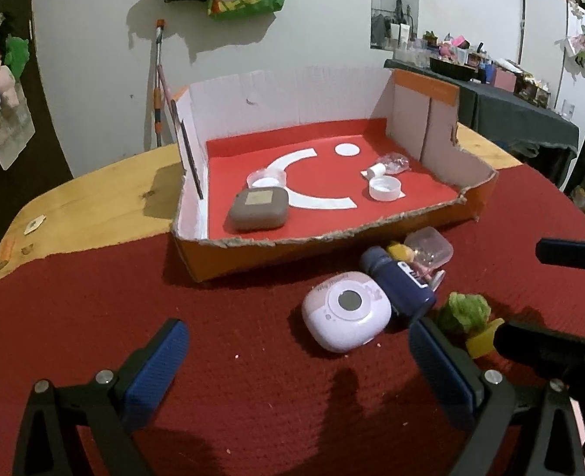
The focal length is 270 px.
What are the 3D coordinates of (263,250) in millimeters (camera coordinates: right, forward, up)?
(-18, 163, -8)

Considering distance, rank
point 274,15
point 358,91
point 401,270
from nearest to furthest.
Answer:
point 401,270 < point 358,91 < point 274,15

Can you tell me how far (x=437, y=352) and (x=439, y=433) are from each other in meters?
0.082

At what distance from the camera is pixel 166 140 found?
1.211 m

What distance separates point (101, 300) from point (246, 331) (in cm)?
13.7

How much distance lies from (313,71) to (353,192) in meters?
0.172

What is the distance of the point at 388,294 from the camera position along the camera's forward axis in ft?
0.512

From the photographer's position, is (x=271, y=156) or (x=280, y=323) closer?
(x=280, y=323)

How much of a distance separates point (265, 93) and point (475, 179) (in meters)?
0.262

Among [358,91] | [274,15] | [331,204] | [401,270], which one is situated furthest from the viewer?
[274,15]

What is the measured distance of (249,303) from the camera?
0.179 meters

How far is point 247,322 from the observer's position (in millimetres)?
168

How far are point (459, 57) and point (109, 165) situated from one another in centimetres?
150.3

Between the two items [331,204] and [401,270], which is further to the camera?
[331,204]

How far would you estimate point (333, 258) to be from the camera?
20.1 cm

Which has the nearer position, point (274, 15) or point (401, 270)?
point (401, 270)

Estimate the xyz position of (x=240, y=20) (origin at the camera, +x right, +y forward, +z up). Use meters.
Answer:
(-0.239, 0.907, 0.989)

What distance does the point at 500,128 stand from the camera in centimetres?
74.8

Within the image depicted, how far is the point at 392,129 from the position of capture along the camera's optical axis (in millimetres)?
349

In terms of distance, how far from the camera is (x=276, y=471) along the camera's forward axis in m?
0.099

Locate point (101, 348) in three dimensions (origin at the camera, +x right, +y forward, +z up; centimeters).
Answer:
(-14.5, 15.2, -8.2)

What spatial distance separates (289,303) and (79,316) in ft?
0.610

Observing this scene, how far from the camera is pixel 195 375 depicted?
5.57 inches
